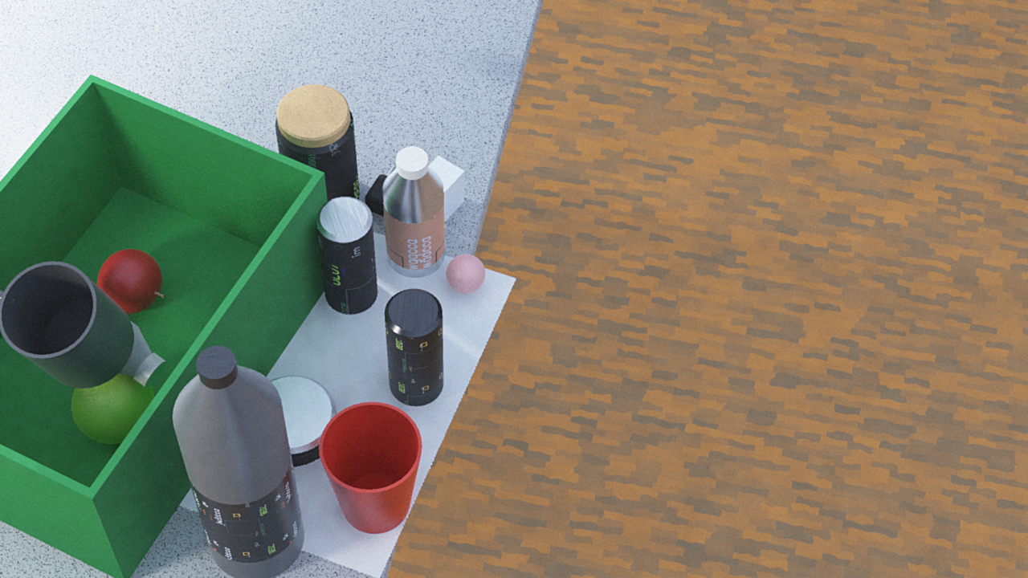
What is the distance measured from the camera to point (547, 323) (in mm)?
2742

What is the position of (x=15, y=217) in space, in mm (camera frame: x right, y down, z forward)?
(-471, -67, 1612)

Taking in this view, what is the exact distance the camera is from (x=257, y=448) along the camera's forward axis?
135.6 cm

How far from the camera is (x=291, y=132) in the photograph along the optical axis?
165.3cm

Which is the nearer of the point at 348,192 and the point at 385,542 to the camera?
the point at 385,542

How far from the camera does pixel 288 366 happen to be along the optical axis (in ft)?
5.482

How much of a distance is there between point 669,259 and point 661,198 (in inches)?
4.95

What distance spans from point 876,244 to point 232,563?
63.42 inches

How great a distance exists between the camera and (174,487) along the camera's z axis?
5.108ft

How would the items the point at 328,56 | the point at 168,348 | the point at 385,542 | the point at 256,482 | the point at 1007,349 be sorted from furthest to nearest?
the point at 1007,349 → the point at 328,56 → the point at 168,348 → the point at 385,542 → the point at 256,482

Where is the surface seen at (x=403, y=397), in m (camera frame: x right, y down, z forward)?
(-0.106, 0.104, 1.636)

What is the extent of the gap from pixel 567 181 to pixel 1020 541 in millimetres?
939

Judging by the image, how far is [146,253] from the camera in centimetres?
168.3

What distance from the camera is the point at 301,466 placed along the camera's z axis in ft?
5.284

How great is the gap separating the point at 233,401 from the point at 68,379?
0.235 metres

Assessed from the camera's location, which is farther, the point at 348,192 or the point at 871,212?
the point at 871,212

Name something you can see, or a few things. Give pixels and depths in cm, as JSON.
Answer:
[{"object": "jar", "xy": [320, 136], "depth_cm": 165.1}, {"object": "bottle", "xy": [239, 466], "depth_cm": 136.3}]

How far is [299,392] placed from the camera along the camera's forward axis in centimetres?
161.5
